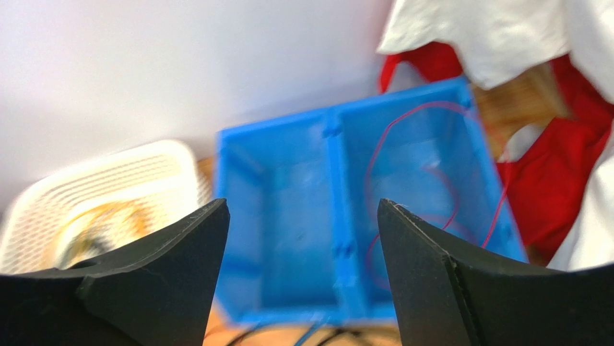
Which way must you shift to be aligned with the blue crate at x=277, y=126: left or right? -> left
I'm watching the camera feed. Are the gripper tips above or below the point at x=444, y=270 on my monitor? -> above
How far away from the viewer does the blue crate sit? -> 15.4 inches
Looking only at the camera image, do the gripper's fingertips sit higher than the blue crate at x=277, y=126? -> no
